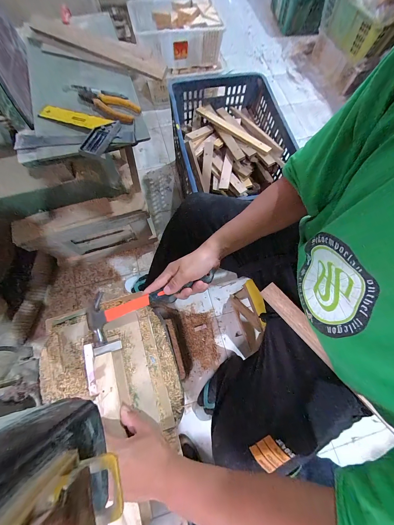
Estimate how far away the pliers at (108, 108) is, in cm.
47.9
